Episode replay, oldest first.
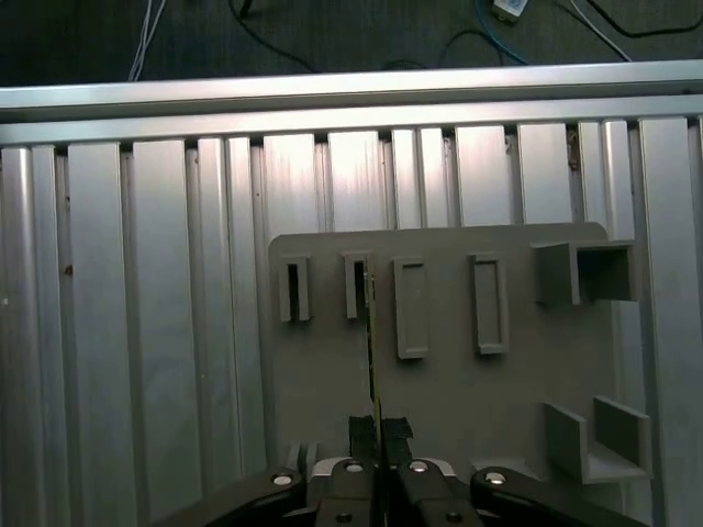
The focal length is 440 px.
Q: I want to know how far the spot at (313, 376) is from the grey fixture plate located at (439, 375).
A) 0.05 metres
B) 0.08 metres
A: B) 0.08 metres
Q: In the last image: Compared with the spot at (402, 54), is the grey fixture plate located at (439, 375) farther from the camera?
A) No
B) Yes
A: A) No
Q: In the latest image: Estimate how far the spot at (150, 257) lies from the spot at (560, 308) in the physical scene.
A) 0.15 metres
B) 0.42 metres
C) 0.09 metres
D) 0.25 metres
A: D) 0.25 metres
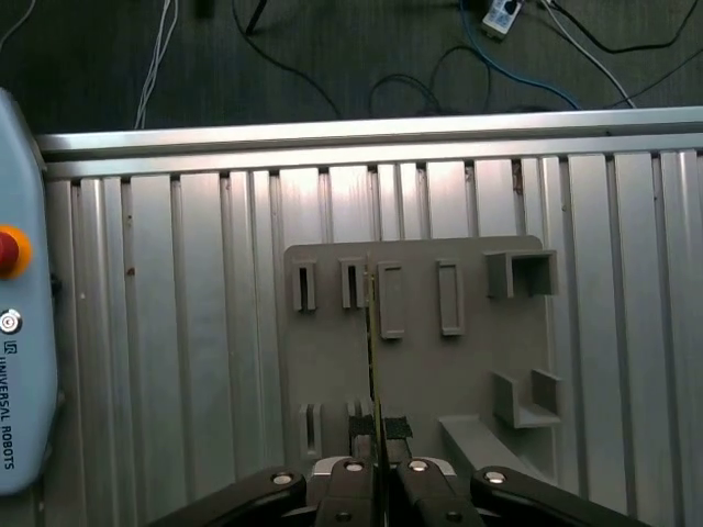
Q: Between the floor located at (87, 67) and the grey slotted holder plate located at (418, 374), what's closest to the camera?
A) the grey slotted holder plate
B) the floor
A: A) the grey slotted holder plate
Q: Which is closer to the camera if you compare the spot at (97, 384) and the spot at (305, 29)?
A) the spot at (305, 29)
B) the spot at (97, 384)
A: B) the spot at (97, 384)
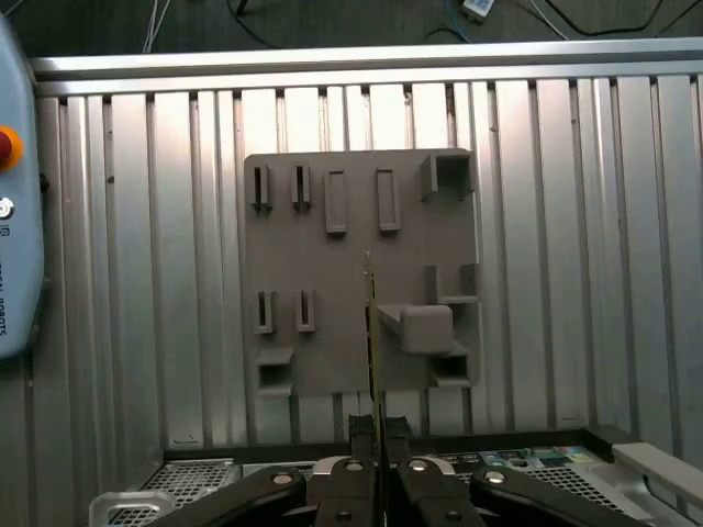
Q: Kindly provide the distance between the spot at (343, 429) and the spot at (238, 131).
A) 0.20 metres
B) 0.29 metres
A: B) 0.29 metres
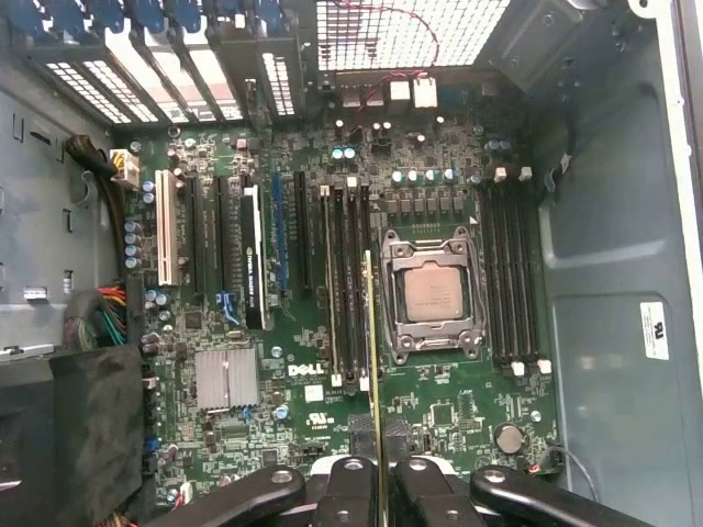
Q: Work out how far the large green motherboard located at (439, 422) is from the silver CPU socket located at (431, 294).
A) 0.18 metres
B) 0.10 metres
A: B) 0.10 metres
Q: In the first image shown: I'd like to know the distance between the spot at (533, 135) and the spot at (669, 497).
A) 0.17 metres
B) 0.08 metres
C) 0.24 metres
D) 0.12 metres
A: C) 0.24 metres
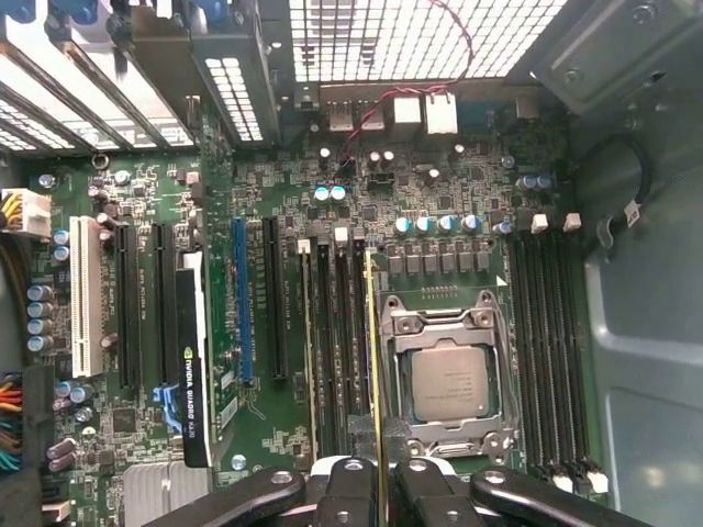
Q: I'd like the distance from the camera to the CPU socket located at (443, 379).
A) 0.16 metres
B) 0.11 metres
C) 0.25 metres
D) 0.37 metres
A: C) 0.25 metres
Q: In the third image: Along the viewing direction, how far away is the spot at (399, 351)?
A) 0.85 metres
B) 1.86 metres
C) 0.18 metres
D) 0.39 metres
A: D) 0.39 metres
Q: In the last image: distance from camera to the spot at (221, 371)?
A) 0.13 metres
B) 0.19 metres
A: B) 0.19 metres
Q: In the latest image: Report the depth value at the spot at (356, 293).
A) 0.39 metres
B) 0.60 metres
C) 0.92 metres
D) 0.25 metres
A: D) 0.25 metres
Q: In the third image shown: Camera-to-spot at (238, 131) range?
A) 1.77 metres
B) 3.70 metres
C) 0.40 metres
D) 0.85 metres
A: C) 0.40 metres
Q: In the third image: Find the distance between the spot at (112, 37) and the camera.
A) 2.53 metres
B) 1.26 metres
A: B) 1.26 metres
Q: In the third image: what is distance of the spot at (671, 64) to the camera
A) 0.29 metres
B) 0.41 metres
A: B) 0.41 metres
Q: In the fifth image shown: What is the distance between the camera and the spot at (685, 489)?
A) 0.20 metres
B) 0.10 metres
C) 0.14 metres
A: A) 0.20 metres
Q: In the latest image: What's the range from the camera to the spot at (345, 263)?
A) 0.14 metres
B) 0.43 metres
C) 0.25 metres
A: C) 0.25 metres
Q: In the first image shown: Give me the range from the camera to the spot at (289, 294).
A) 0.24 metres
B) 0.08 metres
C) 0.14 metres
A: A) 0.24 metres
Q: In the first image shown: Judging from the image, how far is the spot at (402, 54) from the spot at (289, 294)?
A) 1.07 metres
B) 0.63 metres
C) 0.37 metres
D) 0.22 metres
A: A) 1.07 metres
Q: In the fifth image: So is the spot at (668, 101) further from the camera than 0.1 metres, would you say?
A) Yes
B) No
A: A) Yes
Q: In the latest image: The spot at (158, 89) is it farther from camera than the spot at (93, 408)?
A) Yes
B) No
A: B) No
